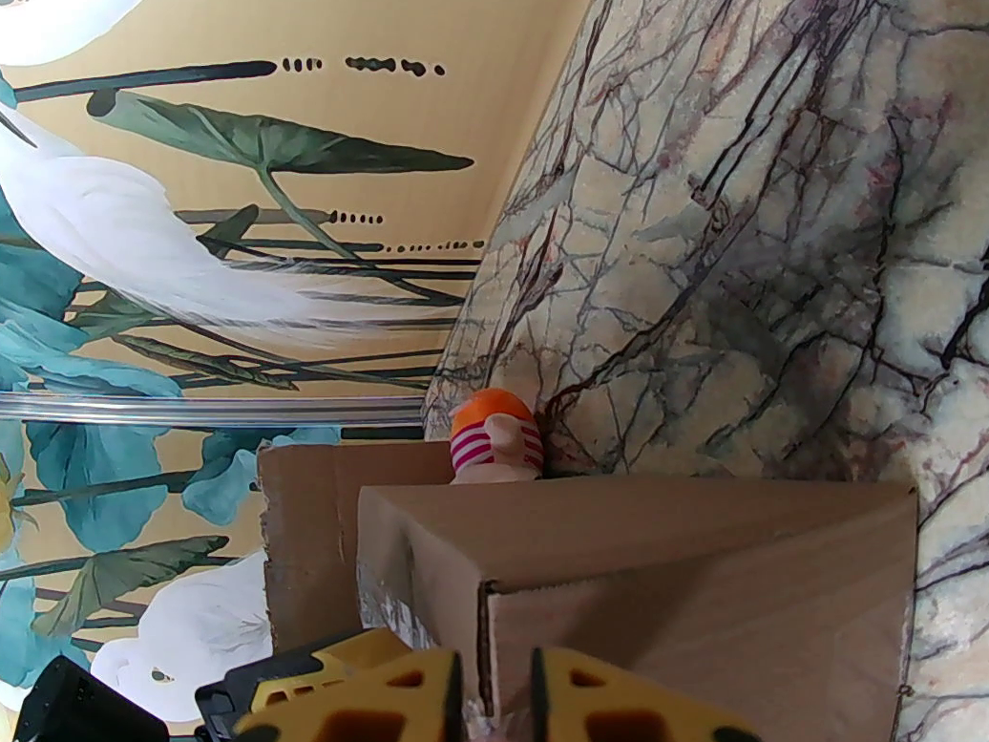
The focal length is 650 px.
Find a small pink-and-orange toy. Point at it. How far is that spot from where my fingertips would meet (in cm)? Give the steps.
Where the fingertips would meet: pixel (514, 616), depth ≈ 9.0 cm
Small pink-and-orange toy: pixel (494, 433), depth ≈ 46.6 cm
Forward = object depth - fingertip depth = 46.6 - 9.0 = 37.6 cm
Right of the fingertips ≈ -0.5 cm
Down from the fingertips ≈ 5.0 cm
Straight-line distance = √(forward² + right² + down²) = √(37.6² + (-0.5)² + 5.0²) = 37.9 cm
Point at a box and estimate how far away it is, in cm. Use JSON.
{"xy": [762, 599], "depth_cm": 14.7}
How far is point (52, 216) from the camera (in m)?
0.534
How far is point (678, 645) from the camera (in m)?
0.135
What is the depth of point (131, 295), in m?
0.665
